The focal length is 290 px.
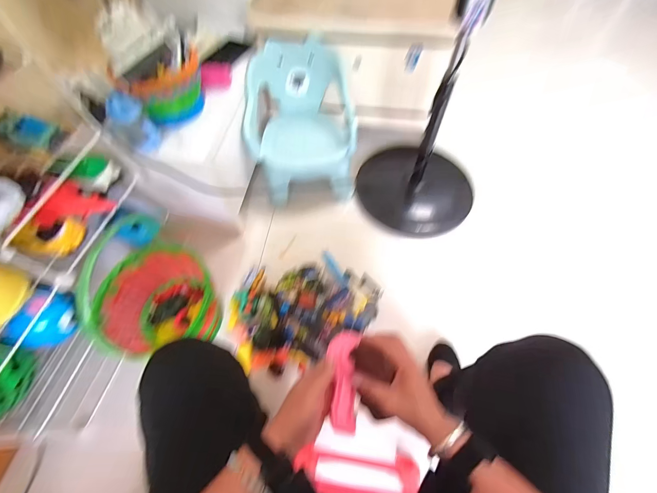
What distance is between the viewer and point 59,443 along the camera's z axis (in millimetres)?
758

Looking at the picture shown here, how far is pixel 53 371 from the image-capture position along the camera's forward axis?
71.3 cm

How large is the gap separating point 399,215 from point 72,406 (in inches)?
46.16

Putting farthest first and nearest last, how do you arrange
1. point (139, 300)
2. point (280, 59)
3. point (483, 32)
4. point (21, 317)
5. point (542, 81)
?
point (483, 32) → point (542, 81) → point (280, 59) → point (139, 300) → point (21, 317)

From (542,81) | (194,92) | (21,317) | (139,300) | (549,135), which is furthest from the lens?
(542,81)

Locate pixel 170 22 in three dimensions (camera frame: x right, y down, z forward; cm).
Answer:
(-39.6, -56.1, 72.9)

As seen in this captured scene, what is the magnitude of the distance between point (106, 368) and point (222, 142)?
726 mm

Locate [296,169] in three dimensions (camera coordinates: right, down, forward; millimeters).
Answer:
(-114, -273, 1034)

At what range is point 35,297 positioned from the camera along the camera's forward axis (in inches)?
25.28

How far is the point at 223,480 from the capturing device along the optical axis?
31.2 cm

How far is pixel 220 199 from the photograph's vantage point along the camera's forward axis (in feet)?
2.95

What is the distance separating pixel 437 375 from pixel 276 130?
2.962 ft

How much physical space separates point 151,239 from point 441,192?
98.8 cm

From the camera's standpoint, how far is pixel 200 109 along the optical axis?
82.1 centimetres

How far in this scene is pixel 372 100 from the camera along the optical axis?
1.05 meters

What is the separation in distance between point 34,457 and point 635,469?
1784mm

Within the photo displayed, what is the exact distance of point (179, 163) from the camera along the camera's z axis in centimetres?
78.8

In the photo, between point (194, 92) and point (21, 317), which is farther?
point (194, 92)

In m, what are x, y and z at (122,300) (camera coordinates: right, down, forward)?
(-0.573, 0.151, 0.811)

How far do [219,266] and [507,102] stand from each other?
1.48 metres

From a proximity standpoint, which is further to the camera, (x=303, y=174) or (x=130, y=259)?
(x=303, y=174)

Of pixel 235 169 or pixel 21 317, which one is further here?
pixel 235 169

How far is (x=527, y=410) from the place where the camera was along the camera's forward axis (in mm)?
397
